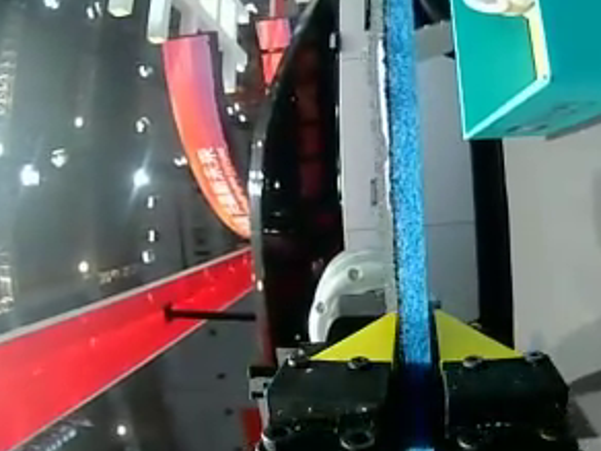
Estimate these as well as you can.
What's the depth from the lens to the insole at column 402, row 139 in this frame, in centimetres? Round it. Maybe 10 centimetres.
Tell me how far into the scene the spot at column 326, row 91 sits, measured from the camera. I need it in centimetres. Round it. 265 centimetres from the camera.
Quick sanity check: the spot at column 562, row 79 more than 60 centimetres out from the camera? nope
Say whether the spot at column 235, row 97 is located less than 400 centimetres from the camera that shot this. nope
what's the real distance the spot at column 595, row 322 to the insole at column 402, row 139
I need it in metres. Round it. That's roughly 0.56 metres.
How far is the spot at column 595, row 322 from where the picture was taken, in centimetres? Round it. The depth is 49 centimetres.
